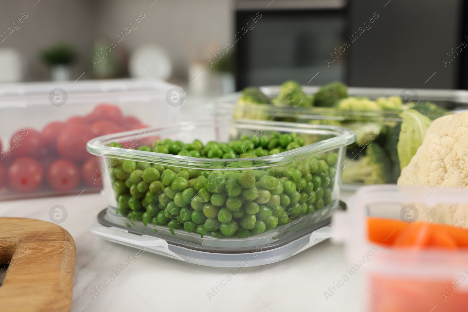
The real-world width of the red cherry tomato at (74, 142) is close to 3.0 cm.
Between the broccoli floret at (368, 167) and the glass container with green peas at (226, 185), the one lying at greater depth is the broccoli floret.
